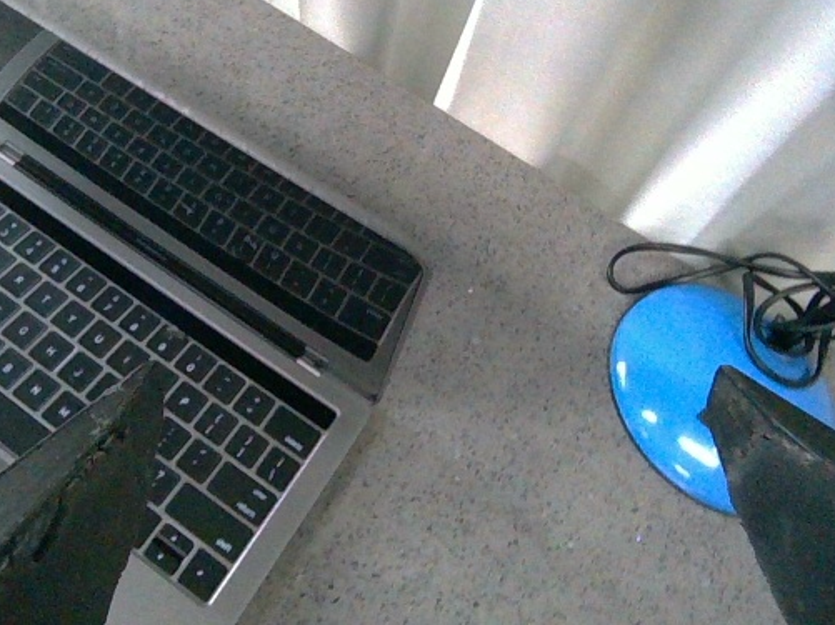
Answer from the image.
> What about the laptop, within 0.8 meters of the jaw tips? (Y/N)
Y
